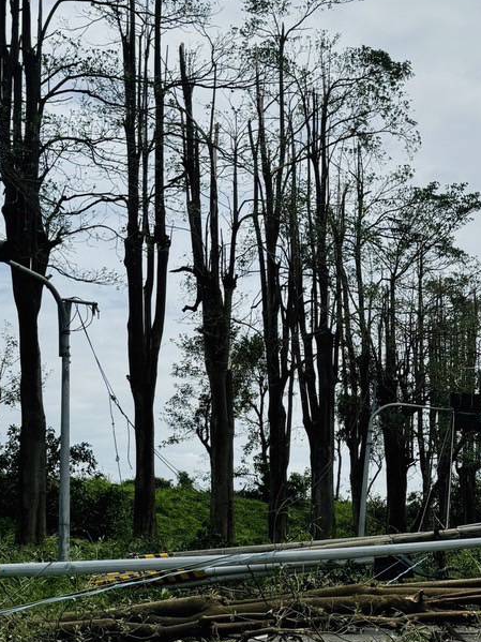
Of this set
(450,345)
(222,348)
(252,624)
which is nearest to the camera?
(252,624)

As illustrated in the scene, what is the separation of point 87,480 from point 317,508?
963cm

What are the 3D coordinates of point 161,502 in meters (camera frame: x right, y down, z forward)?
(-3.52, 7.98, 52.24)

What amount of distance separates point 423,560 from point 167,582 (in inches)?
130

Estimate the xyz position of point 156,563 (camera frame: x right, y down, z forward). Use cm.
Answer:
(-69, 196, 956)

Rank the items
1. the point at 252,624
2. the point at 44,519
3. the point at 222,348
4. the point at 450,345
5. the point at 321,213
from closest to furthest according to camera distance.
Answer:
the point at 252,624 < the point at 44,519 < the point at 222,348 < the point at 321,213 < the point at 450,345

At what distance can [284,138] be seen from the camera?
4340 cm

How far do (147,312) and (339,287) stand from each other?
12.7 meters

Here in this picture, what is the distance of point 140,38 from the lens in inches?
1452

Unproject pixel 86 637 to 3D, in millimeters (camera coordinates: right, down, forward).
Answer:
(-1492, 3024, 11237)

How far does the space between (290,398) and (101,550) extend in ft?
59.7

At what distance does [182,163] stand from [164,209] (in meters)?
2.89

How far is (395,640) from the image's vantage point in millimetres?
8886

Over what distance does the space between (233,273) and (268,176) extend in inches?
176

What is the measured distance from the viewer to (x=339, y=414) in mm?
48974

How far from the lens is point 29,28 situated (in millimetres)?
32331

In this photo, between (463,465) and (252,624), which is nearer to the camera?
(252,624)

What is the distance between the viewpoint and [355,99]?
45.5 meters

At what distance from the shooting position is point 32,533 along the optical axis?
2827 cm

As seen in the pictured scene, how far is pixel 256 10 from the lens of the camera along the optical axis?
4382 centimetres

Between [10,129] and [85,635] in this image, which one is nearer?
[85,635]

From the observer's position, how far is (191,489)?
59.3 meters

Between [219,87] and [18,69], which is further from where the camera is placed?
[219,87]
